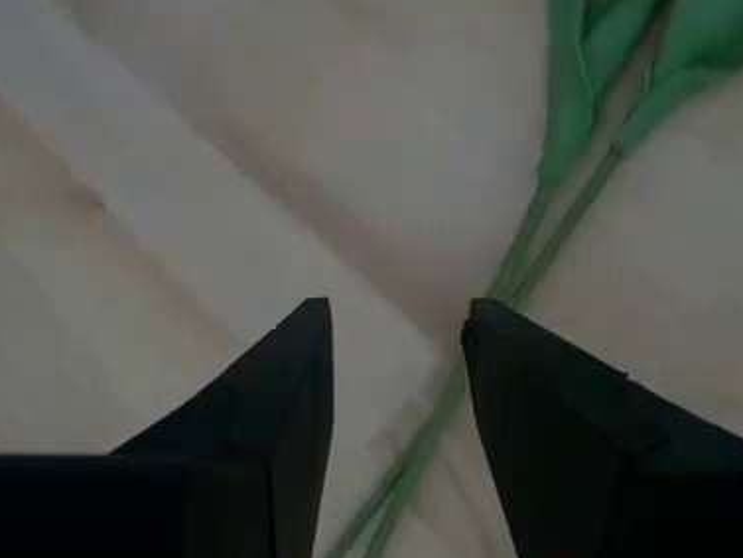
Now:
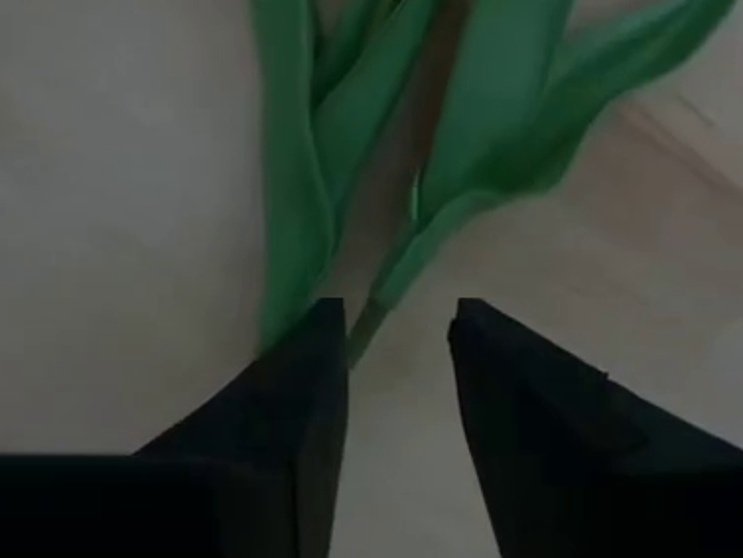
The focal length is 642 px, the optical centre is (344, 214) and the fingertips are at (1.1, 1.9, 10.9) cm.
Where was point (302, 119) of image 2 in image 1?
[574, 38]
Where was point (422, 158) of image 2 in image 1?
[655, 55]
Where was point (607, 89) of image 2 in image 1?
out of view
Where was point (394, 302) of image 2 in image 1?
[630, 150]
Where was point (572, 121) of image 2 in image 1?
out of view
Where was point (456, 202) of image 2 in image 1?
[676, 77]
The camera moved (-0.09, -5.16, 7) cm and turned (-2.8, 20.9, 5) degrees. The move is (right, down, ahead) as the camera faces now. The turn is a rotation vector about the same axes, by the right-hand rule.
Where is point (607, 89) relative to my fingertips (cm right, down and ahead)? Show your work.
Same point in image 1: out of view, so can't triangulate
Depth by eye ≈ 11.5 cm
Right of the camera = (x - centre x) · depth / focal length = (607 - 344) · 11.5 / 642 = 4.7 cm
Down from the camera = (y - centre y) · depth / focal length = (89 - 214) · 11.5 / 642 = -2.2 cm
Offset = (right, down, depth) - fingertips = (4.7, -2.2, 11.5) - (1.1, 1.9, 10.9) = (3.6, -4.1, 0.6) cm
Between the fingers? no
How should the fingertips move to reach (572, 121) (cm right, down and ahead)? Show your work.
Same point in image 1: out of view, so can't triangulate
Depth by eye ≈ 11.5 cm
Right of the camera = (x - centre x) · depth / focal length = (572 - 344) · 11.5 / 642 = 4.1 cm
Down from the camera = (y - centre y) · depth / focal length = (121 - 214) · 11.5 / 642 = -1.7 cm
Offset = (right, down, depth) - fingertips = (4.1, -1.7, 11.5) - (1.1, 1.9, 10.9) = (3.0, -3.6, 0.6) cm
Between the fingers? no
